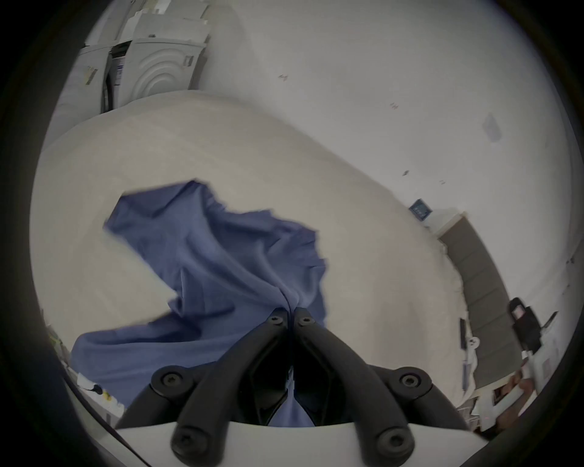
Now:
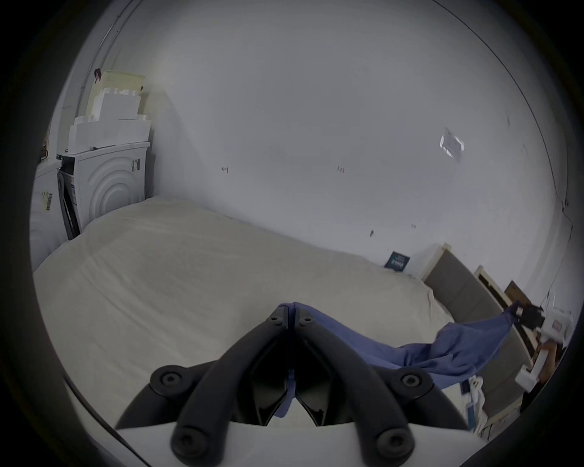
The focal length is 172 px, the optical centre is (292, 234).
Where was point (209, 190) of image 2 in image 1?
[261, 93]
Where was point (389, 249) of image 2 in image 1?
[416, 195]
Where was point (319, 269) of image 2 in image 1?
[359, 180]
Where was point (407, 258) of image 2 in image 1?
[429, 211]
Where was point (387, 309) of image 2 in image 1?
[412, 236]
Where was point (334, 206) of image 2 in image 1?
[379, 135]
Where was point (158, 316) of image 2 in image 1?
[213, 157]
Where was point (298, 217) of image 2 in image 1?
[344, 135]
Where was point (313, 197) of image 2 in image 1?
[363, 121]
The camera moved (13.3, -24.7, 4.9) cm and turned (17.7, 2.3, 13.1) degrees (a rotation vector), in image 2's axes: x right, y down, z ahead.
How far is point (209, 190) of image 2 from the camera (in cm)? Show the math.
Match in image 1: (261, 93)
Lens distortion: too large to triangulate
Estimated depth ≈ 100.4 cm
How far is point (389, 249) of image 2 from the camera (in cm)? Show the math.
Match in image 1: (416, 195)
Lens distortion: too large to triangulate
Estimated depth ≈ 105.2 cm
